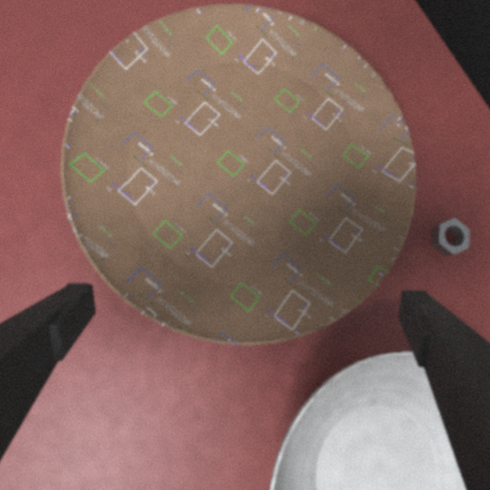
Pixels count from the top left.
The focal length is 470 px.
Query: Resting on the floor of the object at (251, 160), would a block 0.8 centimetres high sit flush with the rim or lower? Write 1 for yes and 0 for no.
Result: 1
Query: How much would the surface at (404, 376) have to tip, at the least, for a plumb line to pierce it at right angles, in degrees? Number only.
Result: 49
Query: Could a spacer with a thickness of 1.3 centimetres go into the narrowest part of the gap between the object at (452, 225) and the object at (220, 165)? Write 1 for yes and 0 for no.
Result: 1
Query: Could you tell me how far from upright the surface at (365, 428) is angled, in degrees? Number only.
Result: 90
